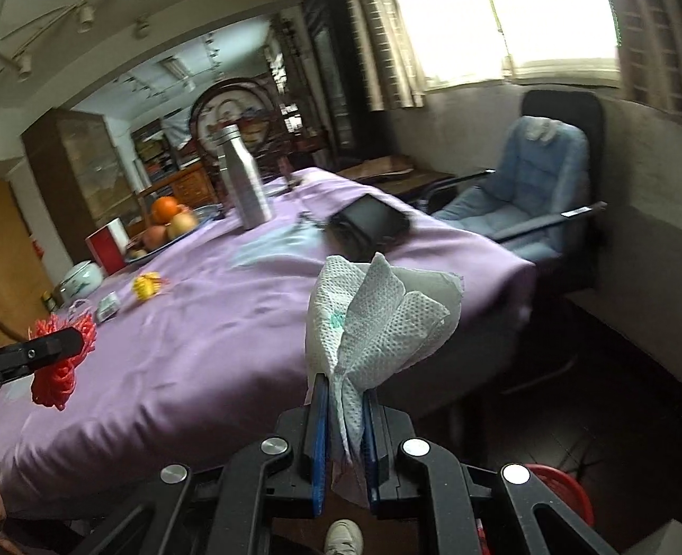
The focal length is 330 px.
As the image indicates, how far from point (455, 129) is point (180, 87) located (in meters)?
4.355

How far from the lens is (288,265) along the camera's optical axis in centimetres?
39.9

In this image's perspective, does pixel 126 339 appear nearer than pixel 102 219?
Yes

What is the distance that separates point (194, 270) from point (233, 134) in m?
0.270

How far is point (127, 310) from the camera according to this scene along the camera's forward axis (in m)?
0.469

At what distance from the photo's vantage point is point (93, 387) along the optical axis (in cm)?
27.8

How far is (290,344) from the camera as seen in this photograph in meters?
0.251

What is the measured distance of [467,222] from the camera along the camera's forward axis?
3.422ft

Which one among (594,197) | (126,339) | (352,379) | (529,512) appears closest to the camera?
(529,512)

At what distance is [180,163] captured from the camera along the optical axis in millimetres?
4536

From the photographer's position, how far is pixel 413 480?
0.221 feet

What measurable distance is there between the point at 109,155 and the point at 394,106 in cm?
327.8

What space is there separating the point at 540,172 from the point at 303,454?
3.306 ft

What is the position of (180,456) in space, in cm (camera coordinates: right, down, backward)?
(-13.6, 14.8, -22.0)

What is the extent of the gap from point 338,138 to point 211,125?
69.46 inches

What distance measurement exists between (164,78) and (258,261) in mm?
4446

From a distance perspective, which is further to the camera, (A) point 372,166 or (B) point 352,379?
(A) point 372,166

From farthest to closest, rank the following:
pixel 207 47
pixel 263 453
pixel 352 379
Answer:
1. pixel 207 47
2. pixel 352 379
3. pixel 263 453

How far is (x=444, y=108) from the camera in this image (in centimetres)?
132.2

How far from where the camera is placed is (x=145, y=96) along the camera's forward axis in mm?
3424

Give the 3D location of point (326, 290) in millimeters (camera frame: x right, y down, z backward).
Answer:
(-6, 5, -138)

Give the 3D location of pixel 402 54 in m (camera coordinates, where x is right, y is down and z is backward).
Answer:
(0.280, -1.046, -1.244)

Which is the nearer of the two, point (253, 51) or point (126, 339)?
point (126, 339)
